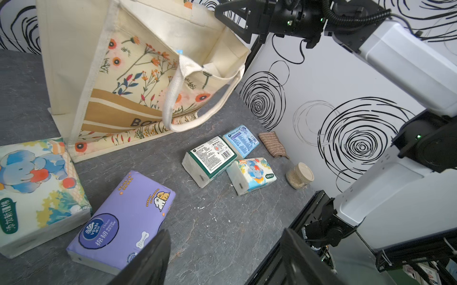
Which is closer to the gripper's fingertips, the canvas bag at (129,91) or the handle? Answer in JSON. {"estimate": "handle"}
